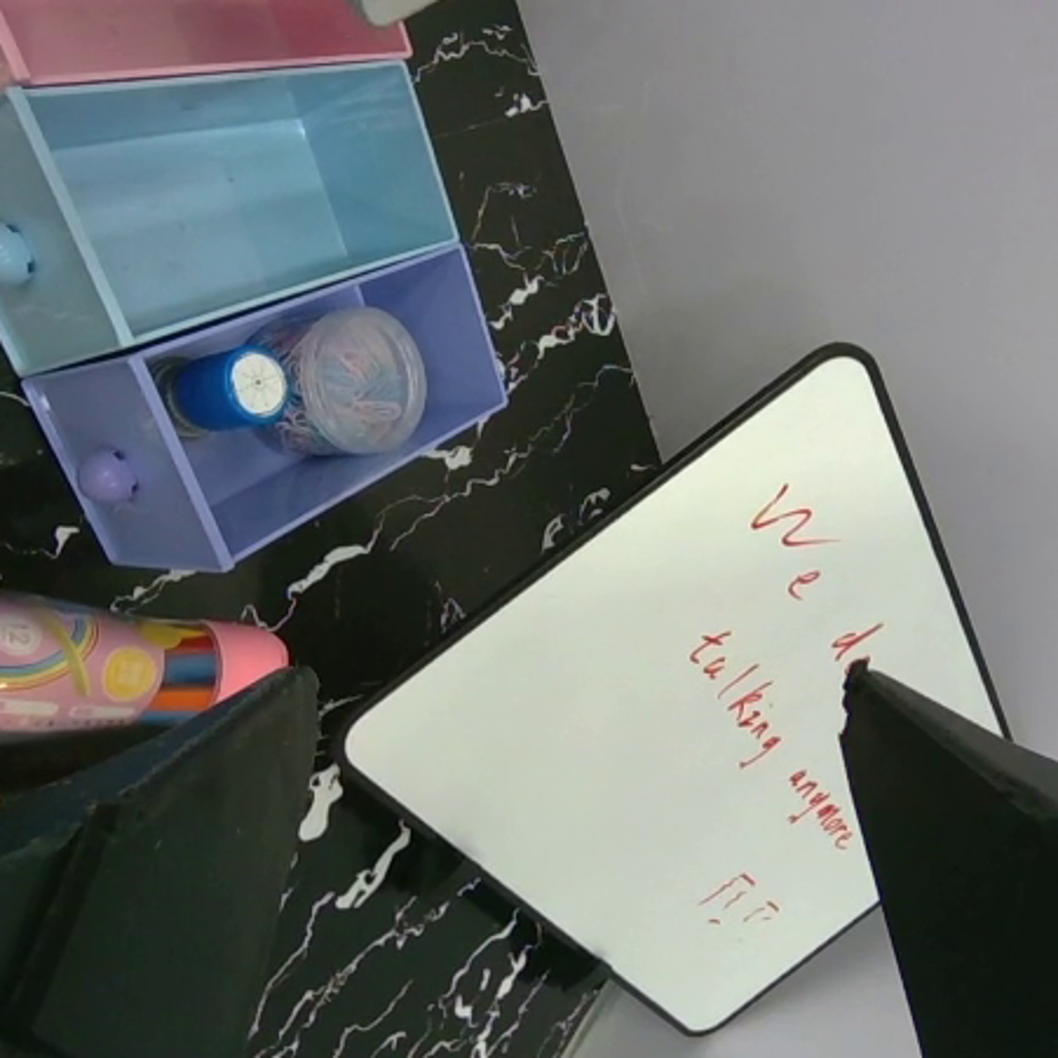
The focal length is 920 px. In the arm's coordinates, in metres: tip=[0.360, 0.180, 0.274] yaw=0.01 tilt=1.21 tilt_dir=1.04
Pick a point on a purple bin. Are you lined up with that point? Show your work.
Purple bin: pixel (170, 503)
Going straight down, the gripper lands at: (13, 665)
Gap right in the picture ≈ 0.040 m
Gap up in the picture ≈ 0.053 m
Picture right, in the arm's axes = (cos(yaw), sin(yaw)) = (cos(0.01), sin(0.01)) = (1.000, 0.010)
Picture up, in the arm's axes = (-sin(yaw), cos(yaw)) = (-0.010, 1.000)
Move = gap right × picture right + gap up × picture up = 0.040 × (1.000, 0.010) + 0.053 × (-0.010, 1.000) = (0.039, 0.053) m
New position = tip + move = (0.360, 0.180) + (0.039, 0.053) = (0.399, 0.233) m
Length of the move = √(0.039² + 0.053²) = 0.066 m
Lined up (within 0.02 m)? 0.066 ≥ 0.02, so no
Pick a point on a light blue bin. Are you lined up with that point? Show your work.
Light blue bin: pixel (130, 214)
Going straight down, the gripper lands at: (13, 665)
Gap right in the picture ≈ 0.050 m
Gap up in the picture ≈ 0.171 m
Picture right, in the arm's axes = (cos(yaw), sin(yaw)) = (cos(0.01), sin(0.01)) = (1.000, 0.010)
Picture up, in the arm's axes = (-sin(yaw), cos(yaw)) = (-0.010, 1.000)
Move = gap right × picture right + gap up × picture up = 0.050 × (1.000, 0.010) + 0.171 × (-0.010, 1.000) = (0.048, 0.172) m
New position = tip + move = (0.360, 0.180) + (0.048, 0.172) = (0.408, 0.352) m
Length of the move = √(0.048² + 0.172²) = 0.179 m
Lined up (within 0.02 m)? 0.179 ≥ 0.02, so no
